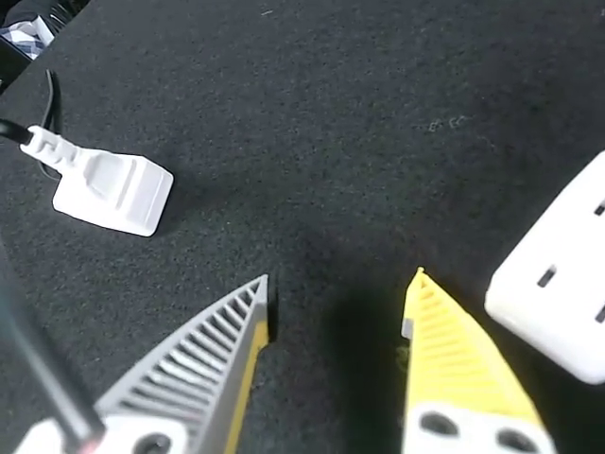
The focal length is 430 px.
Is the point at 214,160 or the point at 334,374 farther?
the point at 214,160

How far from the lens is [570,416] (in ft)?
0.334

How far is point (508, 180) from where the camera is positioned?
5.26 inches

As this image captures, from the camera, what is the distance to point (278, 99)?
7.32 inches

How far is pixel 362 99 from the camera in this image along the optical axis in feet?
0.555

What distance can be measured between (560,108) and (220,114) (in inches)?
5.19

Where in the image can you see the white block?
(109,189)

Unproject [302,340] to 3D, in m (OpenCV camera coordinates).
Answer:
(0.004, 0.037, 0.137)

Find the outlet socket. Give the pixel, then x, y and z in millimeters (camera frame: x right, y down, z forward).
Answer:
[558, 293], at (60, 16, 97)

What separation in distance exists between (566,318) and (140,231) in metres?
0.143

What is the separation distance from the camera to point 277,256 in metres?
0.153

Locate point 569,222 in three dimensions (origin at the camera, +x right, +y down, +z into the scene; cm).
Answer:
(6.7, 0.0, 10.4)

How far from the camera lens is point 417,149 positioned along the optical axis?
0.151 m

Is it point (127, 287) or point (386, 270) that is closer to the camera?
point (386, 270)

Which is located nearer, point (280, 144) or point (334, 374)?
point (334, 374)

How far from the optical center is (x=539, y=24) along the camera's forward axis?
15.4 cm

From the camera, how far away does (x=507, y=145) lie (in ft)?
0.456

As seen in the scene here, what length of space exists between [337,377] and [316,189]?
0.067m

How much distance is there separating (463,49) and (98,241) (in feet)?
0.553
